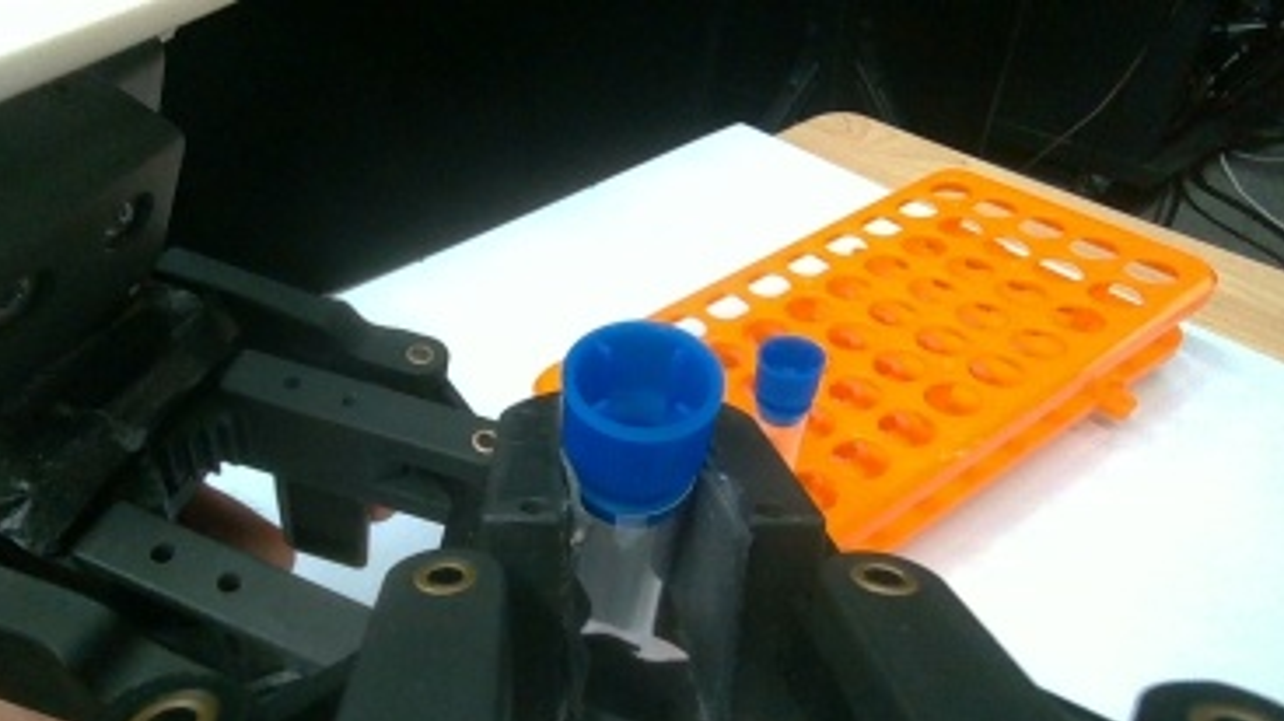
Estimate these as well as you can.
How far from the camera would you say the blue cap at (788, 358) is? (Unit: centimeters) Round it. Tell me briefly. Depth: 18 cm.
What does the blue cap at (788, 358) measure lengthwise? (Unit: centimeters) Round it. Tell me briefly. Best guess, 2 cm.
